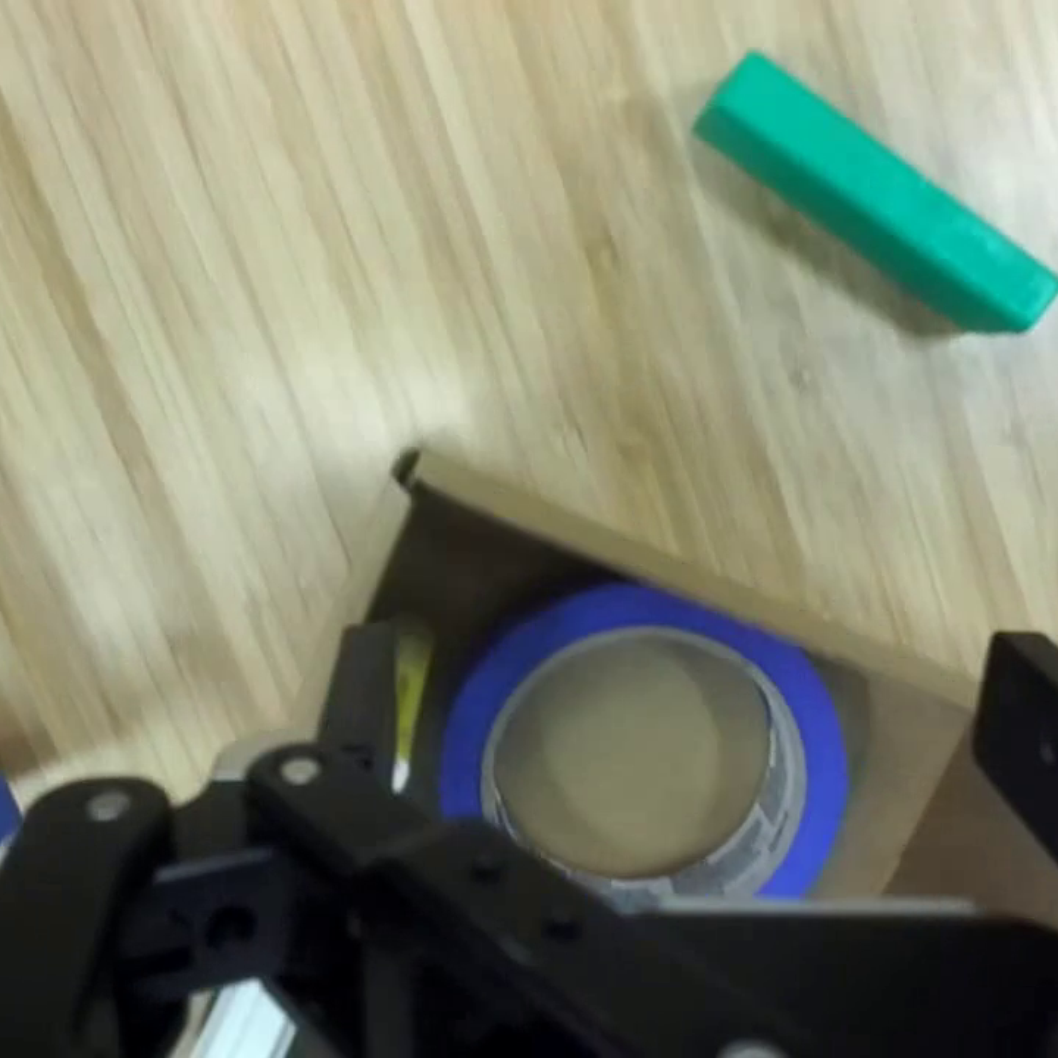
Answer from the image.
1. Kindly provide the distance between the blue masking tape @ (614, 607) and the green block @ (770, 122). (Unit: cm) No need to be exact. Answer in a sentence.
The green block @ (770, 122) lies at a distance from the blue masking tape @ (614, 607) of about 12 cm.
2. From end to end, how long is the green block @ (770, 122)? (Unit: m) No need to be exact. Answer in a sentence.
The maximum extent of the green block @ (770, 122) is roughly 0.09 m.
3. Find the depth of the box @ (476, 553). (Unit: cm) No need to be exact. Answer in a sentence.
In camera coordinates, the box @ (476, 553) has a depth of 29 cm.
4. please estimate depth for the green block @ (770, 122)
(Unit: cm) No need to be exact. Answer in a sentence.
Relative to the camera, the green block @ (770, 122) sits at a depth of 24 cm.
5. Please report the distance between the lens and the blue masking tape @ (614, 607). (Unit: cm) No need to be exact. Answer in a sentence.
The z-distance from the camera to the blue masking tape @ (614, 607) is 27 cm.
